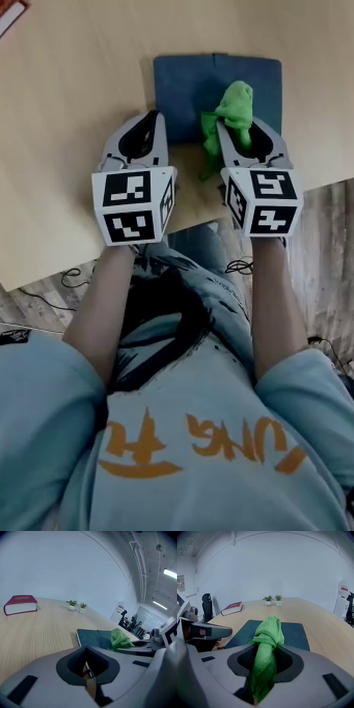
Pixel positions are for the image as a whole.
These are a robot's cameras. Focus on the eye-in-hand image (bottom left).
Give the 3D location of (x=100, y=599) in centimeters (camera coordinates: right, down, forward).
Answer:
(27.3, -48.2, 116.8)

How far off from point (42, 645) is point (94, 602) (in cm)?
114.6

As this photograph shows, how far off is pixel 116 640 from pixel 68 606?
15.34 inches

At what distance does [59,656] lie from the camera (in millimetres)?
62

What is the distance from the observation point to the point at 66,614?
317 mm

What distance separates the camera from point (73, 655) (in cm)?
6.7

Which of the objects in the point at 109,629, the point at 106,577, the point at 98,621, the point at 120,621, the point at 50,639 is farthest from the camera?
the point at 120,621

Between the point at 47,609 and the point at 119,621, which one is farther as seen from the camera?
the point at 119,621

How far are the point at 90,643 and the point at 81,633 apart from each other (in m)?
0.05

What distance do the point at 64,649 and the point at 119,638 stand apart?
15.8 centimetres

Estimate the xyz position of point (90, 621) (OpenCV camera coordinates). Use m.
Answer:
(0.013, 0.015, 0.351)

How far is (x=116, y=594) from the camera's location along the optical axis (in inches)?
56.76

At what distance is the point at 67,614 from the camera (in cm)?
32.7

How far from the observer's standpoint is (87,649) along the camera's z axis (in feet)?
0.31

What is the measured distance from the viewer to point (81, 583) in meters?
0.78

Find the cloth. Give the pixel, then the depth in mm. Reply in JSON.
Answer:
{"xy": [120, 637], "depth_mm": 138}

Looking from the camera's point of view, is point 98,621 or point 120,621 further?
point 120,621

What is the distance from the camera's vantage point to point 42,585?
47.8 cm
